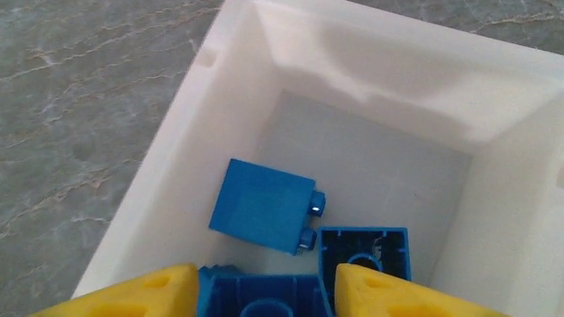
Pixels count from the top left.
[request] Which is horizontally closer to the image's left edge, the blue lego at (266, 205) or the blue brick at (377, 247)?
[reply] the blue lego
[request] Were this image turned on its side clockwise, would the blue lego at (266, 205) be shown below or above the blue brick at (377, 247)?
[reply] above
